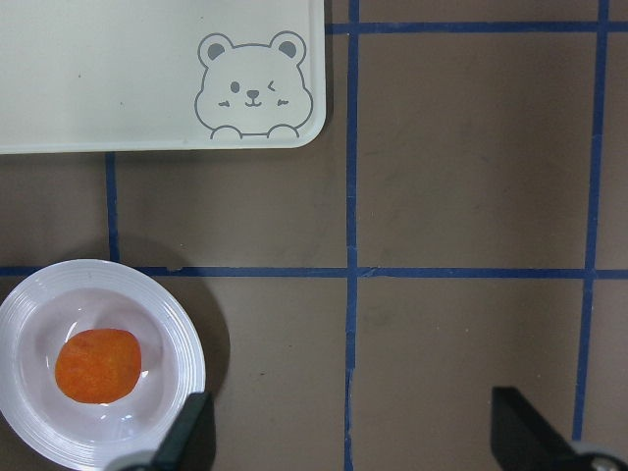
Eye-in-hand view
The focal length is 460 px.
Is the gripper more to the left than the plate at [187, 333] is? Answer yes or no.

no

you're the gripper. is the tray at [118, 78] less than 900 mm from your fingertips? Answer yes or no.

yes

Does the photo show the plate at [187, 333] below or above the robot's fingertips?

above

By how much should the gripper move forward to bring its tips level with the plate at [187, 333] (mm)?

282 mm

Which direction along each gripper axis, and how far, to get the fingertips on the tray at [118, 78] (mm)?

208 mm left, then 179 mm up, then 310 mm forward

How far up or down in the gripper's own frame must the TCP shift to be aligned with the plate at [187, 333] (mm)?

70 mm down

